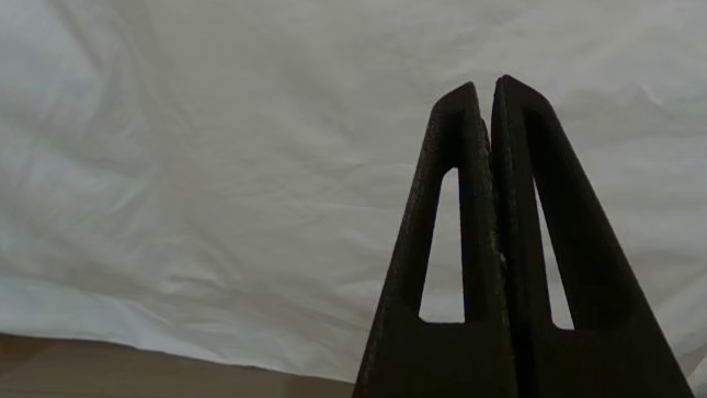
the spot at pixel <696, 280> camera distance:
15.9 inches.
depth reading for the spot at pixel <695, 315>:
16.2 inches.
range to the spot at pixel <321, 23>:
15.1 inches.
distance camera to the spot at pixel <109, 309>:
22.9 inches.
